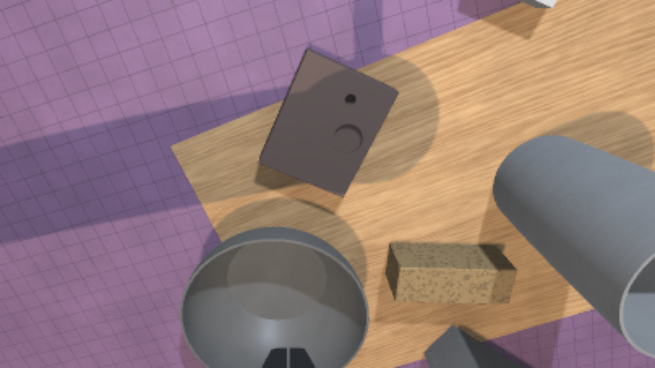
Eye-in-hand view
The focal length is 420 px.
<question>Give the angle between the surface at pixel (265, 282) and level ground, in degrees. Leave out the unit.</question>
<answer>0</answer>
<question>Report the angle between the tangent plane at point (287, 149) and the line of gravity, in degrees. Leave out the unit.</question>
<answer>90</answer>
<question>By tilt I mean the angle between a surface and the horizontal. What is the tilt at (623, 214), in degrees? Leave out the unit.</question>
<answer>90</answer>
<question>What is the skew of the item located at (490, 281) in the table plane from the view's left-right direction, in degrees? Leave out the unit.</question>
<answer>3</answer>
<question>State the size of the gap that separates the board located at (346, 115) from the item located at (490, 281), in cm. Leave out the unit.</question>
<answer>6</answer>
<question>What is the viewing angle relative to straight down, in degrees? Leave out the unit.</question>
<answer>23</answer>
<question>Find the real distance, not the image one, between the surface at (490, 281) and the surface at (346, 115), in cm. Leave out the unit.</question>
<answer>16</answer>
